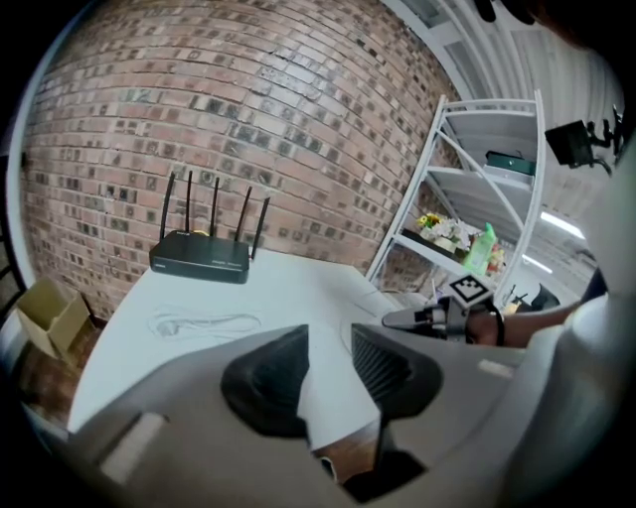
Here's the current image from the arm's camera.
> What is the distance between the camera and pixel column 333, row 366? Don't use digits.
twenty-four centimetres
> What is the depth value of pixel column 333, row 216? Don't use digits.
sixty-five centimetres
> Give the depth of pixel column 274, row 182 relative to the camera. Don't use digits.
fifty centimetres
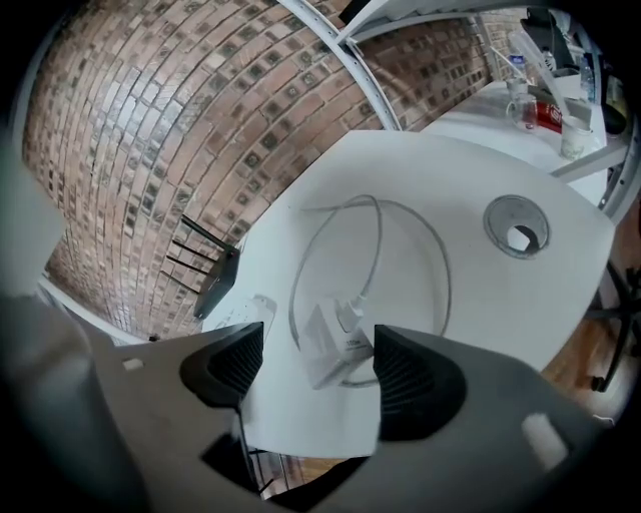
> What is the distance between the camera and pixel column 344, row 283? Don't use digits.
sixteen centimetres
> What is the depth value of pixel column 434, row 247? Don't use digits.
twelve centimetres
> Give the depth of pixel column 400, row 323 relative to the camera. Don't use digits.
eleven centimetres
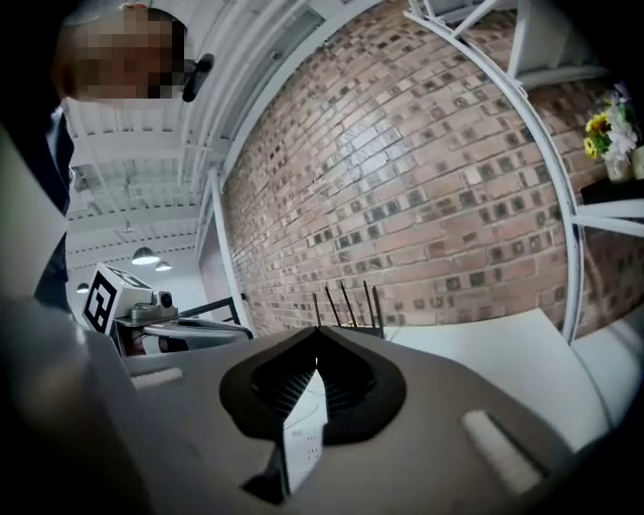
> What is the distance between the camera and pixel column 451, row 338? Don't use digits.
thirty-four centimetres
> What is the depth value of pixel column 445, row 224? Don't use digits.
thirty-nine centimetres
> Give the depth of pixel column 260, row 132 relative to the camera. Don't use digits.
ninety-six centimetres
